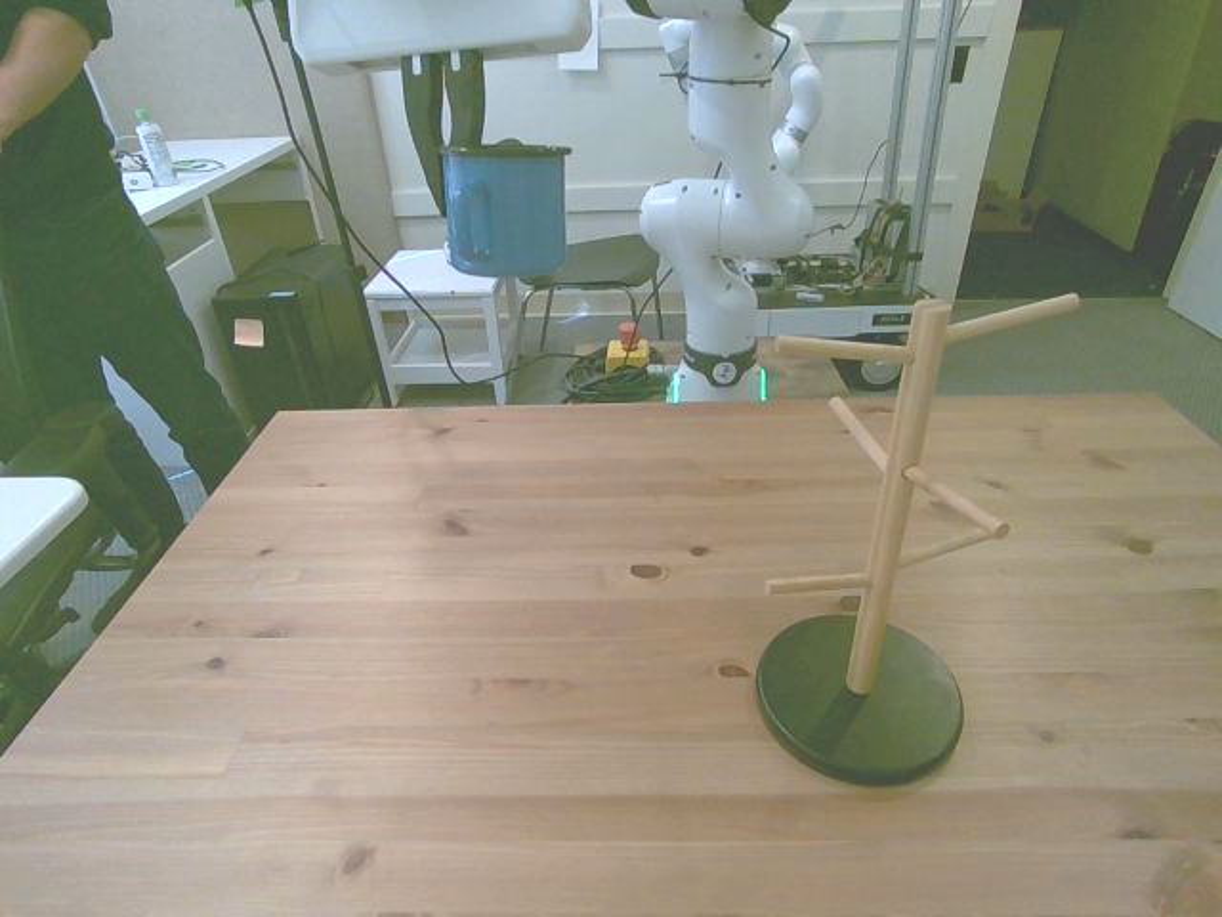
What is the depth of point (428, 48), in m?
0.48
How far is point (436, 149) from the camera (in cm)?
50.1
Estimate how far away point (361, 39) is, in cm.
48.9
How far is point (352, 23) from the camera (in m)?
0.49
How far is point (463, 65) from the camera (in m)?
0.48
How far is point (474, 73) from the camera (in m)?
0.49
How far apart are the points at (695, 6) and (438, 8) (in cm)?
49.7
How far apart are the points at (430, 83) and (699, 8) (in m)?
0.51
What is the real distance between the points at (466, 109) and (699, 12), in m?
0.51
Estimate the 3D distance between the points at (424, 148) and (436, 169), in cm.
1.5
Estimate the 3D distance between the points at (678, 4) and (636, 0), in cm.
5.4
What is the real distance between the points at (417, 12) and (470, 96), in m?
0.06
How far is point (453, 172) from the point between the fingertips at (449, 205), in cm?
2.4
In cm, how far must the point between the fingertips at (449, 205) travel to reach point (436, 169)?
2.5
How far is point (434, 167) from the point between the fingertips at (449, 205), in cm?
2.6
